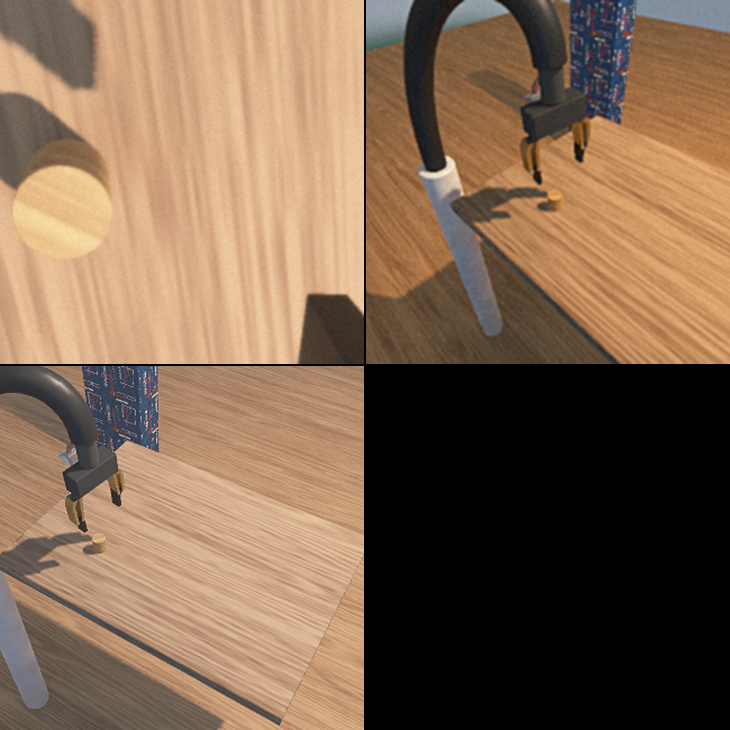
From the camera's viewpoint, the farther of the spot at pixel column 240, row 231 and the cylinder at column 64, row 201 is the spot at pixel column 240, row 231.
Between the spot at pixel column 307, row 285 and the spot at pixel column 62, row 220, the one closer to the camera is the spot at pixel column 62, row 220.
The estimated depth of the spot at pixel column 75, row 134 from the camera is 216 mm.
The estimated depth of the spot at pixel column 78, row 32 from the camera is 207 mm.
